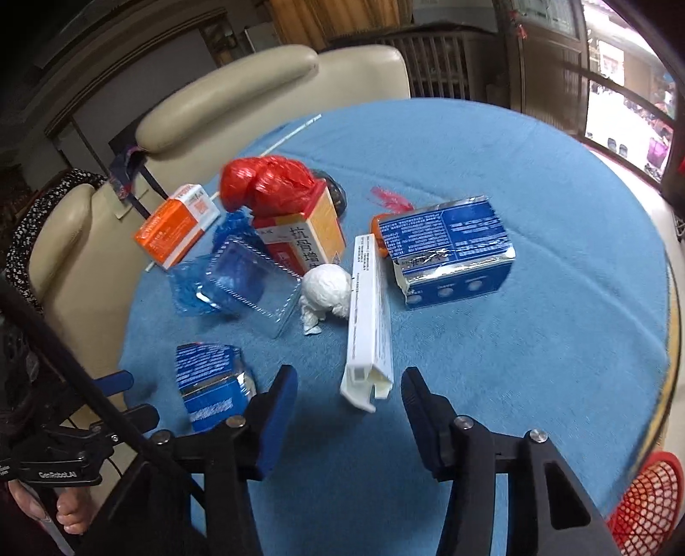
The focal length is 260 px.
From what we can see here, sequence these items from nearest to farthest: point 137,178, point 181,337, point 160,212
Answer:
point 181,337 < point 160,212 < point 137,178

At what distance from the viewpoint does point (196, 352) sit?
197mm

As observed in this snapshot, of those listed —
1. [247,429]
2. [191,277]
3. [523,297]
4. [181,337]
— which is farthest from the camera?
[181,337]

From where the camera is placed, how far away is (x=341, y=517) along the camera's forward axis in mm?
115

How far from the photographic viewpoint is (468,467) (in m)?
0.051

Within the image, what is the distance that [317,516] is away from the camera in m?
0.118

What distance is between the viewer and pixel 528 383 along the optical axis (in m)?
0.135

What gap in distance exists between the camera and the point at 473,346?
0.543 ft

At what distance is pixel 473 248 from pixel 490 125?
0.386 meters

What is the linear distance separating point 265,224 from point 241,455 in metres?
0.164

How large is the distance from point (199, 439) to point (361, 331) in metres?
0.102

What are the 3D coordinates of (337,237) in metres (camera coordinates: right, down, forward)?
(-0.004, -0.037, 0.239)

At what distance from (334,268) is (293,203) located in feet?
0.174

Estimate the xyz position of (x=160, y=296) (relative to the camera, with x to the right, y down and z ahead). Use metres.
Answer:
(-0.265, 0.021, 0.316)

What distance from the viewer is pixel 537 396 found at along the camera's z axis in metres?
0.127

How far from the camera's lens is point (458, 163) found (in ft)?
1.019

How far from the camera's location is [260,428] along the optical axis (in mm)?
73

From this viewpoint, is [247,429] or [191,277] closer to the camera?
[247,429]

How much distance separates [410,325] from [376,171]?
23.5 centimetres

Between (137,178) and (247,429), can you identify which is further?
(137,178)

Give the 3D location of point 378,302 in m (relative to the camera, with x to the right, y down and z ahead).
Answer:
(0.023, 0.015, 0.165)

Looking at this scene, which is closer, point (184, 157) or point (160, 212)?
point (160, 212)

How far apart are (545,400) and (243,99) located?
0.757m
